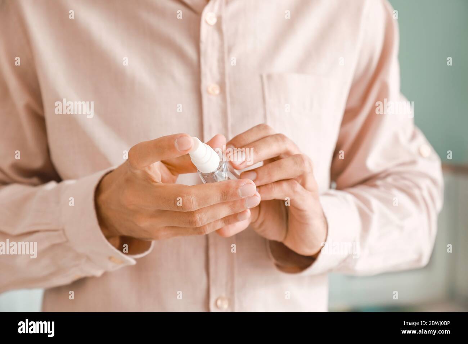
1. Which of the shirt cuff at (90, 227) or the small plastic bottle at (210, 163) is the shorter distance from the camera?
The small plastic bottle
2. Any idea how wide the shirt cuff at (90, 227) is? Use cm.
10.8 cm
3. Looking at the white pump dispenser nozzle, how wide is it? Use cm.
2.2 cm
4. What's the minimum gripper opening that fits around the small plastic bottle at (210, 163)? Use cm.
2.7 cm
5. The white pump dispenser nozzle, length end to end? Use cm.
3.8 cm
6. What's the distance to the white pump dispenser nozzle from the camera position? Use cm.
51.6 cm
